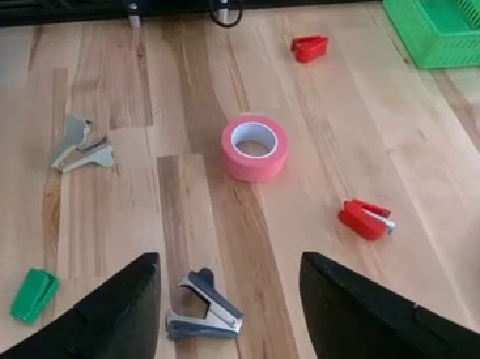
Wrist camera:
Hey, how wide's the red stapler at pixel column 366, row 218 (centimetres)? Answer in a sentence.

I'd estimate 3.0 centimetres.

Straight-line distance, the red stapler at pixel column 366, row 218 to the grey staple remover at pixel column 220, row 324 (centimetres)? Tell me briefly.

15.3 centimetres or so.

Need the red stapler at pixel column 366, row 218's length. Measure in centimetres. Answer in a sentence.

It's about 4.7 centimetres long.

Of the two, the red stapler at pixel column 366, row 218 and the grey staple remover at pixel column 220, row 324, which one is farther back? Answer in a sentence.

The more distant is the red stapler.

